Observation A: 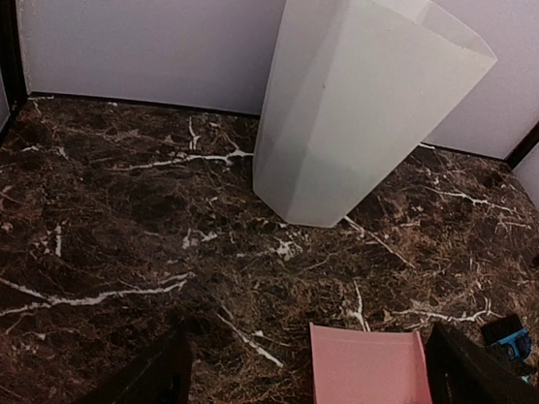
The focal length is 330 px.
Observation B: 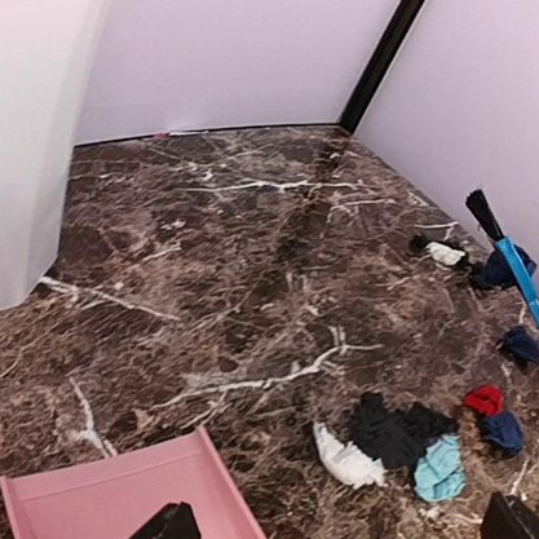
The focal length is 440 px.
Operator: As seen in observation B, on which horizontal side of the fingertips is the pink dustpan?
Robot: left
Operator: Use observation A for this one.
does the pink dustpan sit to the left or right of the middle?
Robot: right
